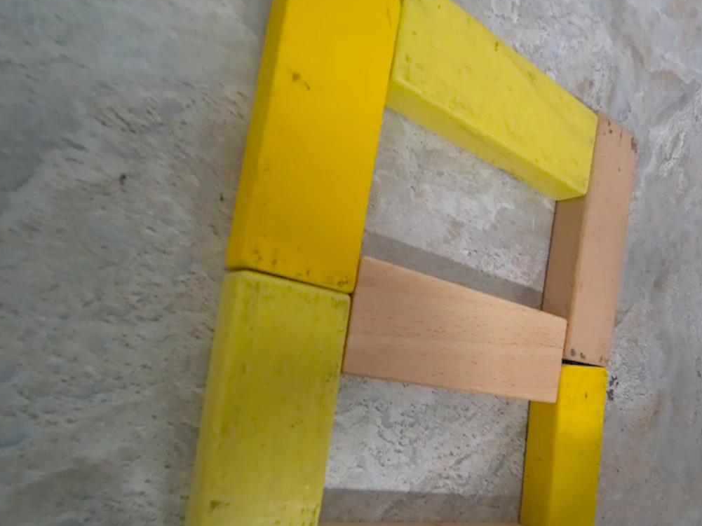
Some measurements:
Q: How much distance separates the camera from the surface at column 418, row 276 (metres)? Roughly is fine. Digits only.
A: 0.13
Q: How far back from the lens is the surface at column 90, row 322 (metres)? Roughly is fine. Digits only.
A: 0.10
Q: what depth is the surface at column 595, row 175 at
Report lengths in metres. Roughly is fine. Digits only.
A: 0.17
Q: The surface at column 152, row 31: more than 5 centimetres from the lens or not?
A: yes
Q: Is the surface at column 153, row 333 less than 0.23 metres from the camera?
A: yes
